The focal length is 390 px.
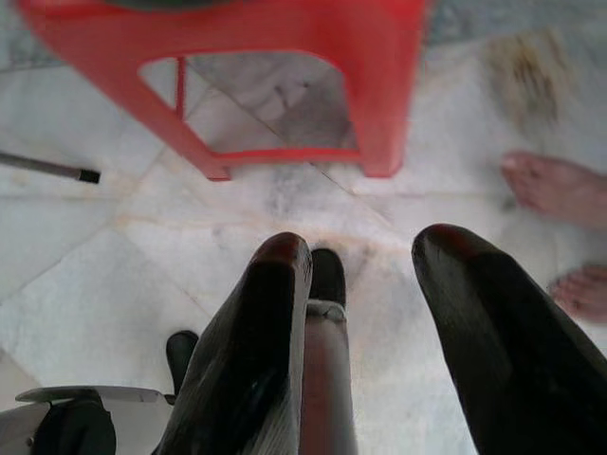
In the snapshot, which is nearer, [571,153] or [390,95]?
[390,95]

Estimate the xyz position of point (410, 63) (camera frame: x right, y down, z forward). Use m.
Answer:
(0.080, -0.123, 0.294)

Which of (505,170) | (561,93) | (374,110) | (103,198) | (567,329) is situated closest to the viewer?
(567,329)

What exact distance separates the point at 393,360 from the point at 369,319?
0.075m

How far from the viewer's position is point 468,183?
0.621m

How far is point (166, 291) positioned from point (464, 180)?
54.0cm

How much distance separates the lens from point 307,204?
65.4cm

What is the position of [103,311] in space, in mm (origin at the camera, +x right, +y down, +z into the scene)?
(-365, 159, 698)

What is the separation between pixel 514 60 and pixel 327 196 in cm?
37.2

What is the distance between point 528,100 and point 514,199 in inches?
6.30

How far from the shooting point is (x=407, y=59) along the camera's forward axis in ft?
0.921

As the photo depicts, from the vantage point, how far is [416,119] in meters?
0.632

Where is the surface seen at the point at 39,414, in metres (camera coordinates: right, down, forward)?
(-0.200, 0.144, 0.290)

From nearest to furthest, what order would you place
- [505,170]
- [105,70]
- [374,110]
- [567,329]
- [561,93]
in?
[567,329]
[105,70]
[374,110]
[505,170]
[561,93]

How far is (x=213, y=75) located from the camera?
67.3 cm

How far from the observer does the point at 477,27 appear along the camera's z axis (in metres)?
0.628

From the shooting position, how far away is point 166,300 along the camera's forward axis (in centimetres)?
68.2

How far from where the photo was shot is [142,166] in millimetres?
690

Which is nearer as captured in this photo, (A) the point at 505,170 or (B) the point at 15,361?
(A) the point at 505,170

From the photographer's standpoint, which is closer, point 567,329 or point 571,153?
point 567,329

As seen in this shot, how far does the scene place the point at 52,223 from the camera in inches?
28.11

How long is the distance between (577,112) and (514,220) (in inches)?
7.74

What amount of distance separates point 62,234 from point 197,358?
2.542 ft
